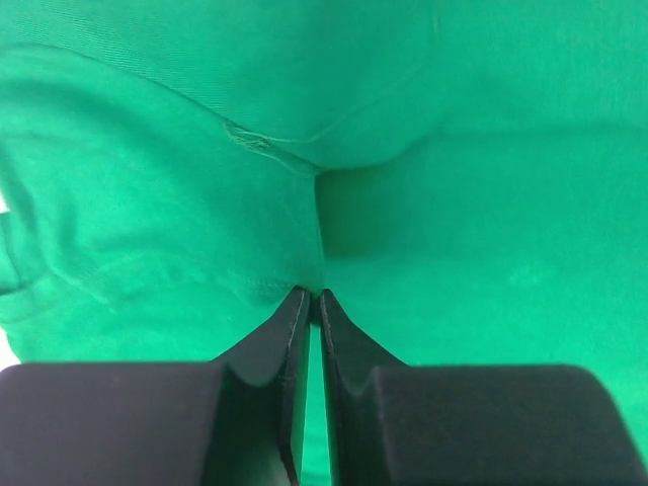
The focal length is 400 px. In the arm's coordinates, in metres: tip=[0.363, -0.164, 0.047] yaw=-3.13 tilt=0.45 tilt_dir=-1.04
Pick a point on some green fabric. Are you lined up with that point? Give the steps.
Green fabric: pixel (435, 161)
Where the gripper would land: (330, 255)
Offset right in the picture ≈ 0.040 m
Offset up in the picture ≈ 0.046 m
Picture right, in the arm's axes = (cos(yaw), sin(yaw)) = (cos(-3.13), sin(-3.13)) = (-1.000, -0.012)
Picture up, in the arm's axes = (-sin(yaw), cos(yaw)) = (0.012, -1.000)
Move = offset right · picture right + offset up · picture up = 0.040 · (-1.000, -0.012) + 0.046 · (0.012, -1.000) = (-0.039, -0.046) m
Target = tip + move = (0.363, -0.164) + (-0.039, -0.046) = (0.324, -0.210) m
Distance to move = √((-0.039)² + (-0.046)²) = 0.060 m
Lined up (within 0.02 m)? 0.060 ≥ 0.02, so no
